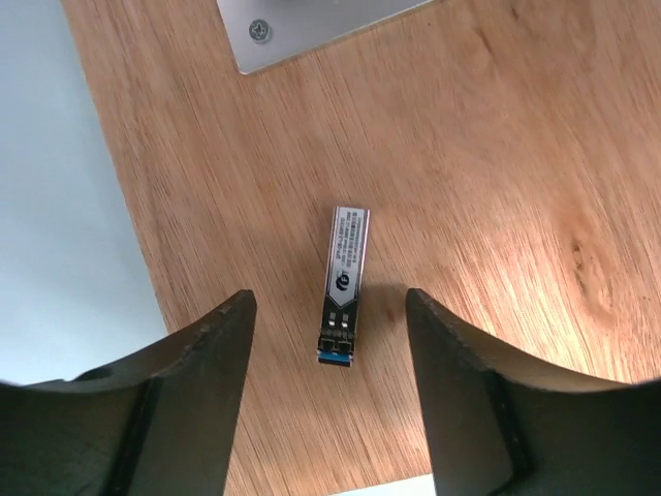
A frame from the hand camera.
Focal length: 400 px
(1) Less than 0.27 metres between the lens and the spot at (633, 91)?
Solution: Yep
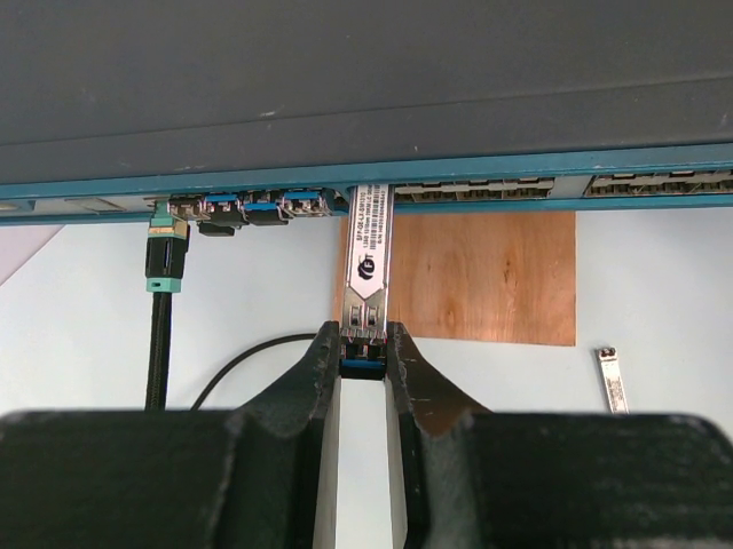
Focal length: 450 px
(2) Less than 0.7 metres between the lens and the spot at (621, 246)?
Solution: Yep
